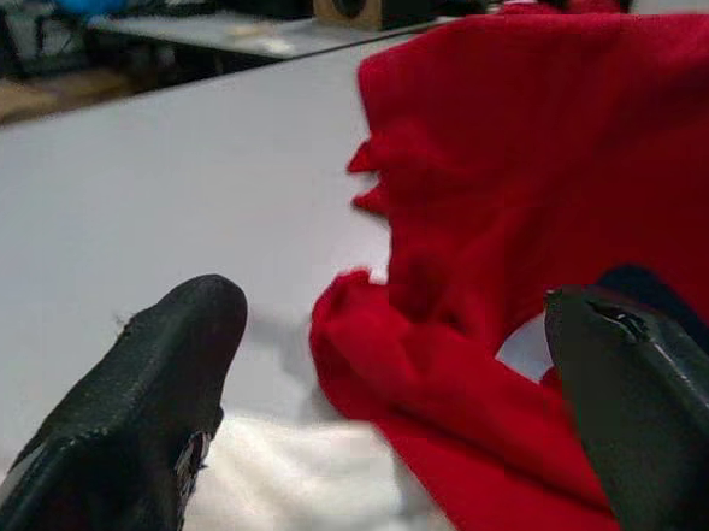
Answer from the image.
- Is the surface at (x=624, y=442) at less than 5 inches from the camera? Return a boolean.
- true
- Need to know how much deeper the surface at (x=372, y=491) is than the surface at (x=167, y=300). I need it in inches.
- 4.6 inches
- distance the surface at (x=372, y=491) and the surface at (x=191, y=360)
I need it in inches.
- 6.1 inches
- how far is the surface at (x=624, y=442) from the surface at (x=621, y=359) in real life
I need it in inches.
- 0.5 inches
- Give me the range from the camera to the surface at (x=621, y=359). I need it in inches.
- 2.9 inches
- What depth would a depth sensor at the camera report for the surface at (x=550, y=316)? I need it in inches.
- 3.9 inches
